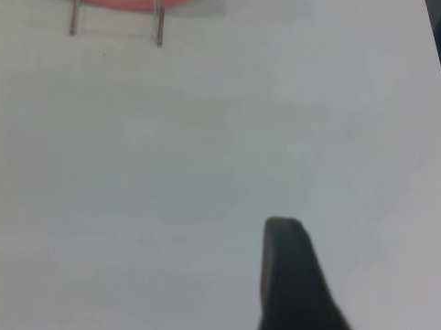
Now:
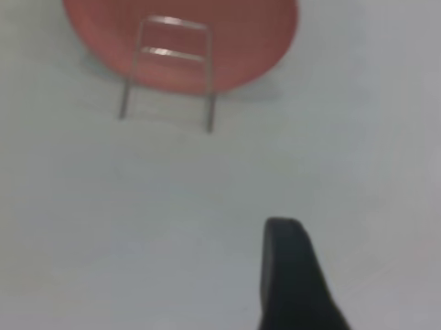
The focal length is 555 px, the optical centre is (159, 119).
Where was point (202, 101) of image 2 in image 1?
[150, 16]
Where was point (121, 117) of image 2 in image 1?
[70, 33]
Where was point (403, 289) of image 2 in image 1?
[344, 175]
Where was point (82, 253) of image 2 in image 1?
[37, 158]
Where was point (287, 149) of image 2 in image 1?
[234, 57]
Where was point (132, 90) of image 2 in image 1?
[80, 7]
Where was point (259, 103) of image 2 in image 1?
[206, 17]
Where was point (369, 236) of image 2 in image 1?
[312, 131]
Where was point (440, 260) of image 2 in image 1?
[379, 148]
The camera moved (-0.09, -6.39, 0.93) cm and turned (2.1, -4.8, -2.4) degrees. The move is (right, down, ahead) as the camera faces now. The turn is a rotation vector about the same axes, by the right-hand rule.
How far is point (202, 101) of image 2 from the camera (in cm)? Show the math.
Match in image 1: (150, 16)
Lens distortion: small
With the camera's turn undone = (150, 16) rotated by (-2.1, 4.8, 2.4) degrees = (200, 37)
Parallax in y = 37 - 101 = -64 px
Pixels from centre = 37 - 119 = -82 px
Depth = (focal length · move down - pixels from centre · move ahead) / parallax = (555 · (-6.39) - (-82) · 0.93) / (-64) = (-3546.45 - (-76.26)) / (-64) = -3470.19 / (-64) = 54.2 cm
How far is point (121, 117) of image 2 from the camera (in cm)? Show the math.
Match in image 1: (70, 33)
Lens distortion: small
With the camera's turn undone = (70, 33) rotated by (-2.1, 4.8, 2.4) degrees = (121, 52)
Parallax in y = 52 - 117 = -65 px
Pixels from centre = 52 - 119 = -67 px
Depth = (focal length · move down - pixels from centre · move ahead) / parallax = (555 · (-6.39) - (-67) · 0.93) / (-65) = (-3546.45 - (-62.31)) / (-65) = -3484.14 / (-65) = 53.6 cm
